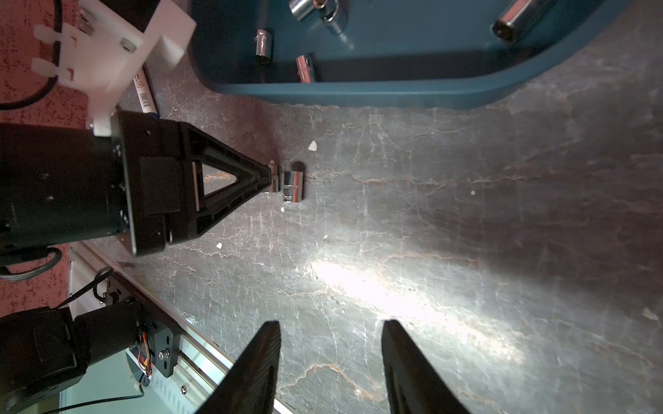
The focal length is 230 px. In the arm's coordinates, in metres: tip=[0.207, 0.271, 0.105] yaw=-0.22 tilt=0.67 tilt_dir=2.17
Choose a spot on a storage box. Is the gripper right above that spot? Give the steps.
Storage box: pixel (358, 95)
Going straight down, the gripper lands at: (390, 272)
Offset right in the image ≈ 0.000 m
Offset up in the image ≈ 0.099 m
Image right, in the arm's axes = (cos(yaw), sin(yaw)) = (cos(-0.22), sin(-0.22)) = (0.976, -0.218)
Image up, in the arm's axes = (-sin(yaw), cos(yaw)) = (0.218, 0.976)
Move = offset right × image right + offset up × image up = 0.000 × (0.976, -0.218) + 0.099 × (0.218, 0.976) = (0.022, 0.097) m
Target = tip + move = (0.207, 0.271) + (0.022, 0.097) = (0.229, 0.368) m
Distance to move = √(0.022² + 0.097²) = 0.099 m
Lined up (within 0.02 m)? 0.099 ≥ 0.02, so no
